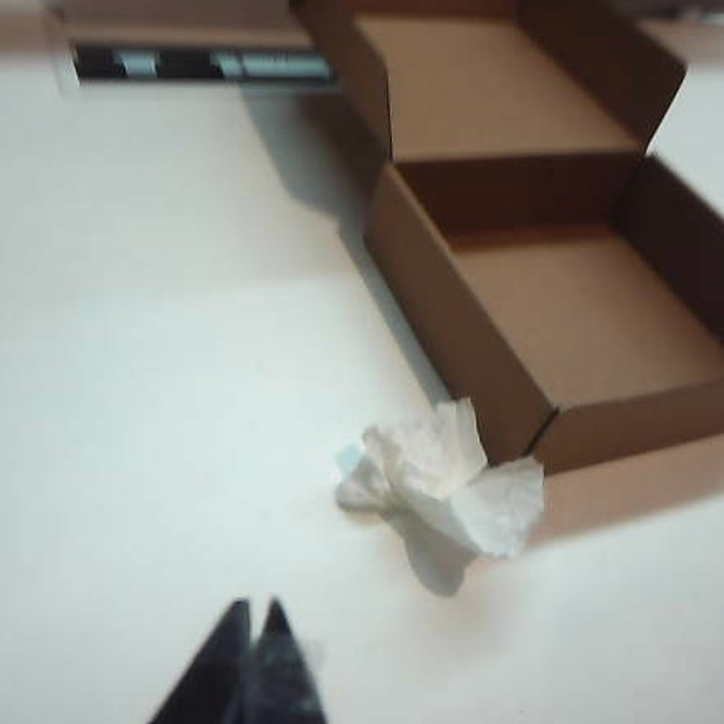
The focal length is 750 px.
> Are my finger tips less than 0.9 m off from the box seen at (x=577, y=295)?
Yep.
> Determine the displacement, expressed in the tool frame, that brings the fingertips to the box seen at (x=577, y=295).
0.163 m to the right, 0.133 m down, 0.365 m forward.
